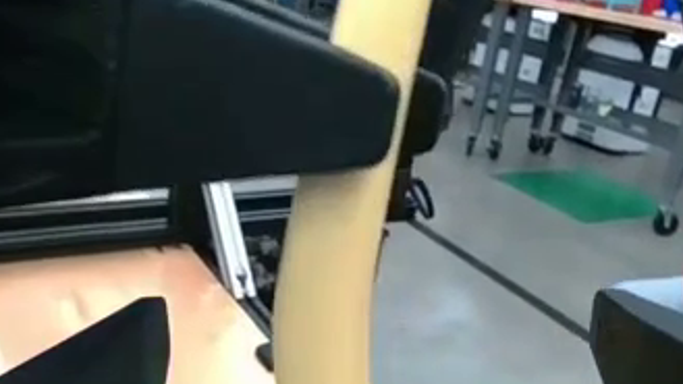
range to the spot at (634, 202): 3.89 m
the spot at (654, 102) vs the spot at (648, 266) nearer camera: The spot at (648, 266)
the spot at (401, 349) z distance from camera: 2.10 m
the spot at (547, 28) distance from lens: 4.24 m
measured distance the spot at (634, 202) to the spot at (547, 28): 1.20 m
lens-to-spot at (221, 111) distance: 0.08 m
distance between the spot at (221, 111) and the spot at (648, 266): 3.26 m
depth at the spot at (488, 156): 4.36 m
